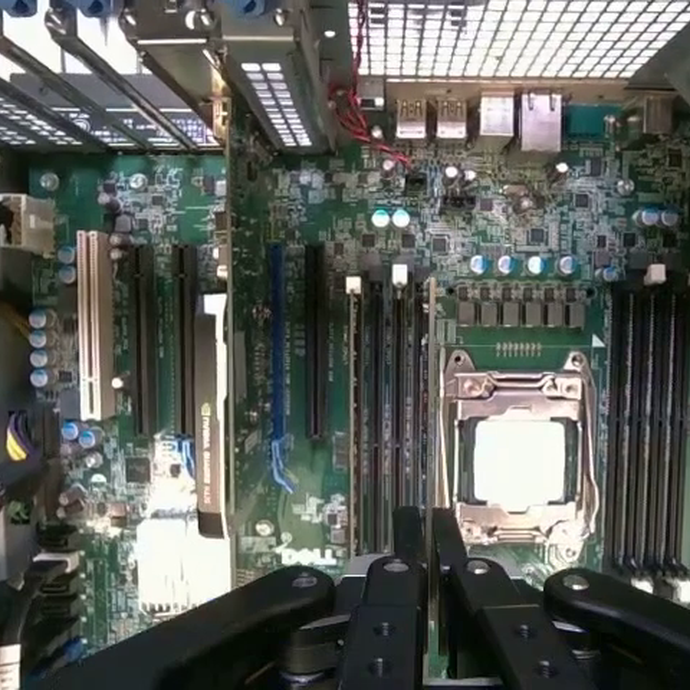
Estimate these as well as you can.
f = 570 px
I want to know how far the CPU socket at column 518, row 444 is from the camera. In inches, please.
10.5 inches
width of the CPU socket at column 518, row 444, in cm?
7.4 centimeters
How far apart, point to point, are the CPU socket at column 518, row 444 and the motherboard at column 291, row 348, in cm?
11.6 centimeters
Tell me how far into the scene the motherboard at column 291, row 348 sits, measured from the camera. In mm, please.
270 millimeters
